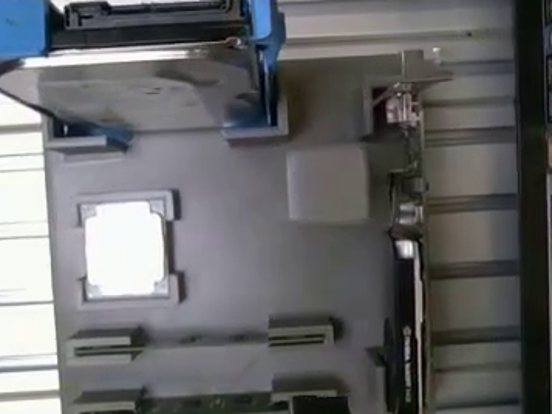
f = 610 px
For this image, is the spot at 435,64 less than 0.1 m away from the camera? No.
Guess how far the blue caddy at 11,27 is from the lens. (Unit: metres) 0.196 m.
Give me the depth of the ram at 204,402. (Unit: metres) 0.341 m.
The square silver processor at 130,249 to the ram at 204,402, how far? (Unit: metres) 0.096 m.
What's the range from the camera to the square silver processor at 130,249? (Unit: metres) 0.335 m.
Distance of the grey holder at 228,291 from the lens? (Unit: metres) 0.349 m.
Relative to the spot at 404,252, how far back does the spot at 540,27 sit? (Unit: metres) 0.061 m.
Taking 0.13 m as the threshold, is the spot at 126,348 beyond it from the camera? Yes.
